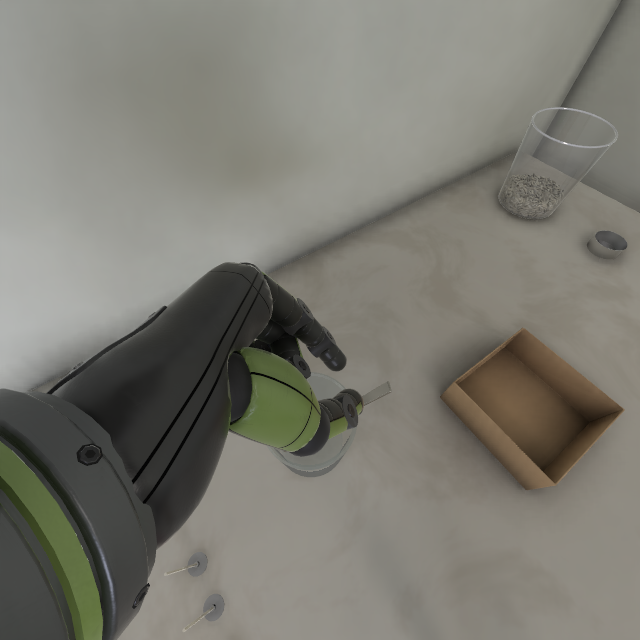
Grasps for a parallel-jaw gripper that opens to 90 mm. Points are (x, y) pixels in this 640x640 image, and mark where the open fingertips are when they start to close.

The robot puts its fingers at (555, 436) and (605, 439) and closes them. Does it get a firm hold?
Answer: No

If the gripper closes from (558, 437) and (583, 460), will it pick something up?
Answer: Yes

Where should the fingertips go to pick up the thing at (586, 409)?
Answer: [[547, 433], [587, 472]]

